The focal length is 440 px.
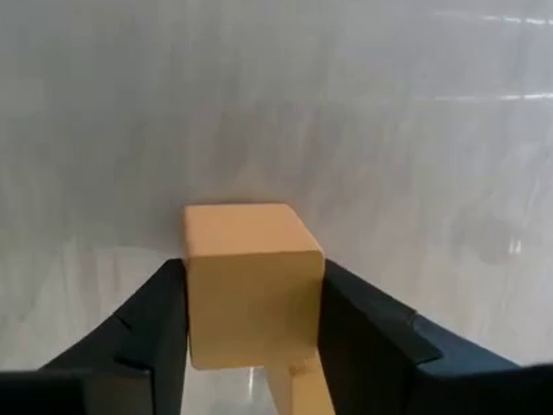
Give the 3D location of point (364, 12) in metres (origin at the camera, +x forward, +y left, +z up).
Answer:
(0.116, -0.022, 0.050)

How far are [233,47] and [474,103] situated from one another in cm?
7.1

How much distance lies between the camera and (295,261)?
0.098m

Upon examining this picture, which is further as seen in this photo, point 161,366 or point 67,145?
point 67,145

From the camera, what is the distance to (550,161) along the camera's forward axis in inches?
5.66

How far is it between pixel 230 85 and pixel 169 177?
0.029m

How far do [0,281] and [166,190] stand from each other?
54 mm

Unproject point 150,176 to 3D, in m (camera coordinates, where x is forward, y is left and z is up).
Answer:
(0.114, 0.034, 0.008)

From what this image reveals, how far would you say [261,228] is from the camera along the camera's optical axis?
108mm

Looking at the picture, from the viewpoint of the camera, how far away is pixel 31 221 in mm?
110

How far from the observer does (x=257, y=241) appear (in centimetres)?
10.0

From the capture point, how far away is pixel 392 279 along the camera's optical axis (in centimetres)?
14.3

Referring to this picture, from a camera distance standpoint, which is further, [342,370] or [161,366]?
[342,370]

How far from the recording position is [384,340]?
0.237 feet

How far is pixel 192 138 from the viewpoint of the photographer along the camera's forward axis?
0.114 meters

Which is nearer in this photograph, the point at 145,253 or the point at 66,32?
the point at 66,32

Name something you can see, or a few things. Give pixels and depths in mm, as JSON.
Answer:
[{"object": "orange cube", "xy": [252, 261], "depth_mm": 96}]

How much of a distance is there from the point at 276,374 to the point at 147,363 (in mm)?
64
